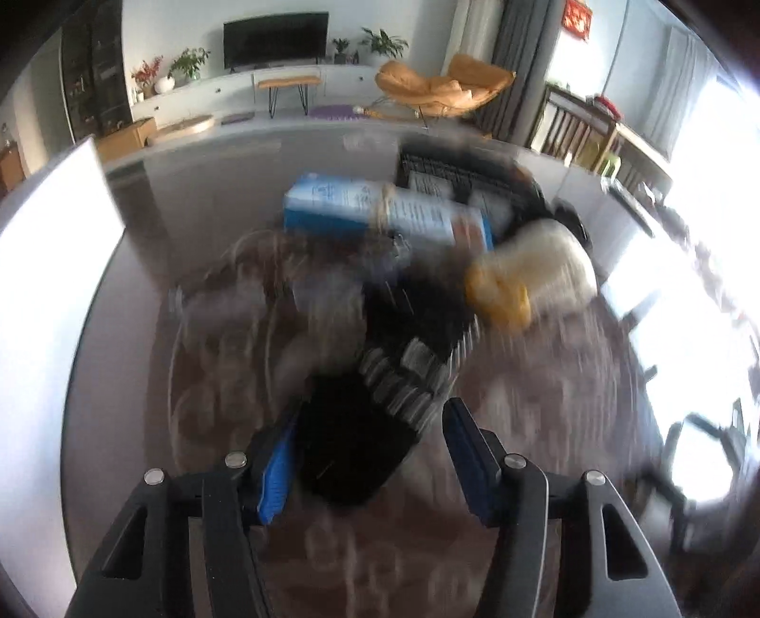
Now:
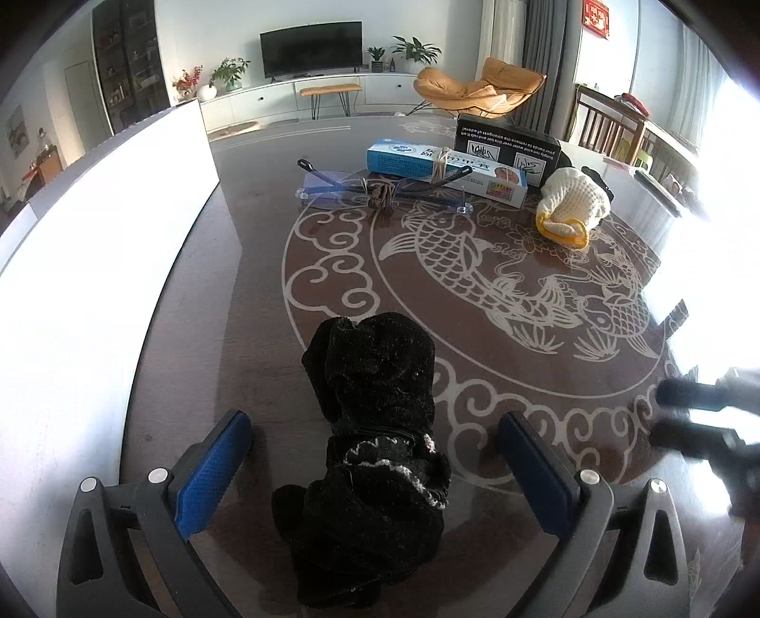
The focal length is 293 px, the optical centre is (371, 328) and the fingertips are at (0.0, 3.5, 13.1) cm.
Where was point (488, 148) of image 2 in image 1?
[437, 181]
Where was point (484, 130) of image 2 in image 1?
[432, 157]
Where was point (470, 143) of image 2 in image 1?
[415, 176]
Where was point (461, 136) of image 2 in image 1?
[404, 165]
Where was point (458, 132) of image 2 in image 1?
[401, 158]
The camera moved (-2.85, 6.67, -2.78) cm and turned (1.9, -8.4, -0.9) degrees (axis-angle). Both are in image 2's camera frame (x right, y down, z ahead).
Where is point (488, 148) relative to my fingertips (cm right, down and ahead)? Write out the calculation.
Match in image 1: (437, 181)
Lens distortion: too large to triangulate
Estimated depth ≈ 22.6 cm
Right of the camera ≈ 11.2 cm
Down from the camera ≈ -17.3 cm
From the fingertips = (right, down, depth) - fingertips = (11.2, -17.3, 22.6) - (0.0, 3.5, 13.1) = (11.2, -20.8, 9.5) cm
Between the fingers? no
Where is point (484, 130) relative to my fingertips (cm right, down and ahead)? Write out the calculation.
Match in image 1: (432, 157)
Lens distortion: too large to triangulate
Estimated depth ≈ 21.4 cm
Right of the camera ≈ 10.7 cm
Down from the camera ≈ -18.7 cm
From the fingertips = (right, down, depth) - fingertips = (10.7, -18.7, 21.4) - (0.0, 3.5, 13.1) = (10.7, -22.2, 8.3) cm
Between the fingers? no
